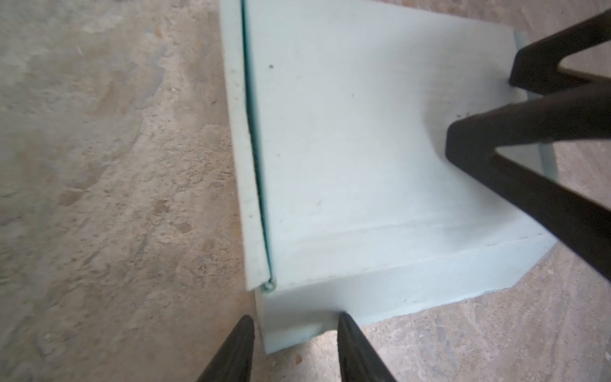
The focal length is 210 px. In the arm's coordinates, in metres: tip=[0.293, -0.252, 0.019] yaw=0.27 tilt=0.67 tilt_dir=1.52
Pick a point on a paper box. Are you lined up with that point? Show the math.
Paper box: pixel (347, 149)
Going straight down, the gripper lands at: (293, 326)
Error right in the image ~ 0.015 m
Error up in the image ~ 0.068 m
Image right, in the arm's axes = (cos(yaw), sin(yaw)) = (cos(0.27), sin(0.27)) = (0.964, 0.267)
Image up, in the arm's axes = (-sin(yaw), cos(yaw)) = (-0.267, 0.964)
Move = error right * image right + error up * image up = 0.015 * (0.964, 0.267) + 0.068 * (-0.267, 0.964) = (-0.004, 0.070) m
Goal = tip + move = (0.293, -0.252) + (-0.004, 0.070) = (0.289, -0.182) m
Length of the move = sqrt((-0.004)**2 + 0.070**2) = 0.070 m
Lined up (within 0.02 m)? 0.070 >= 0.02, so no
